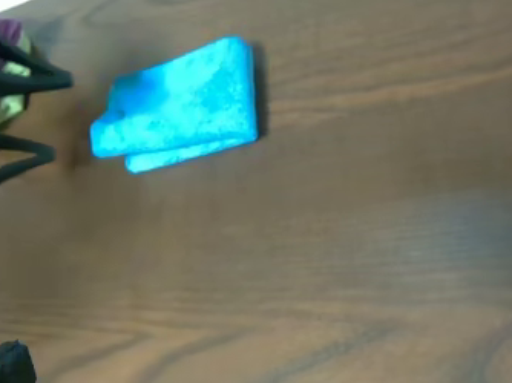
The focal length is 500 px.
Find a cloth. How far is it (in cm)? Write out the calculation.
Pixel: (181, 115)
Opposite edges: (91, 130), (254, 85)
Apparent size = sqrt((254 - 91)**2 + (130 - 85)**2) = 169 px
Physical size ~ 15.7 cm
Distance = focal length * physical size / apparent size = 500 * 15.7 / 169 = 46.4 cm
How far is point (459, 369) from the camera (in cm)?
29.6
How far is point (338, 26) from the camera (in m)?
0.471
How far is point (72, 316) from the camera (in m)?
0.433
